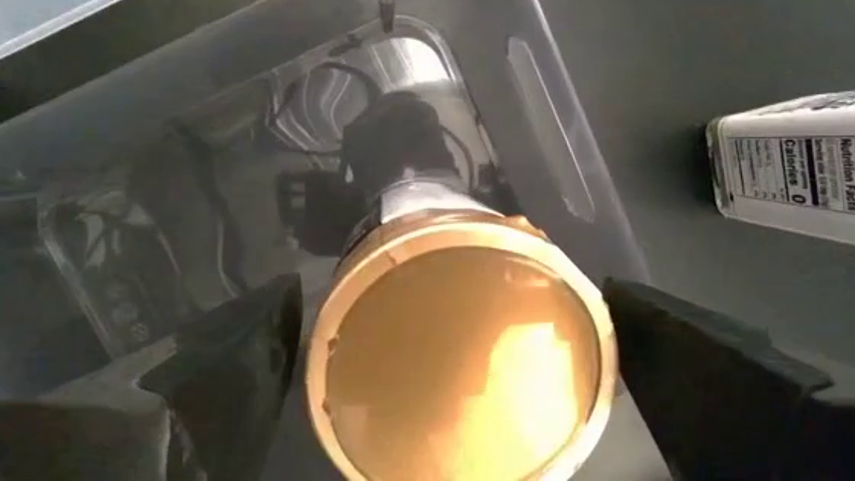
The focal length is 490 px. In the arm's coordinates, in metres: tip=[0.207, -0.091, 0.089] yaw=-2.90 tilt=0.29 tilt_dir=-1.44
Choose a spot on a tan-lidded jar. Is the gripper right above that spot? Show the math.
Tan-lidded jar: at (451, 344)
Where the gripper would land: (456, 293)
Error right in the picture ≈ -0.004 m
Error up in the picture ≈ -0.002 m
Picture right, in the arm's axes = (cos(yaw), sin(yaw)) = (cos(-2.90), sin(-2.90)) = (-0.971, -0.239)
Picture up, in the arm's axes = (-sin(yaw), cos(yaw)) = (0.239, -0.971)
Move = error right × picture right + error up × picture up = -0.004 × (-0.971, -0.239) + (-0.002) × (0.239, -0.971) = (0.003, 0.003) m
Goal = tip + move = (0.207, -0.091) + (0.003, 0.003) = (0.210, -0.088) m
Distance to move = √(0.003² + 0.003²) = 0.004 m
Lined up (within 0.02 m)? 0.004 < 0.02, so yes
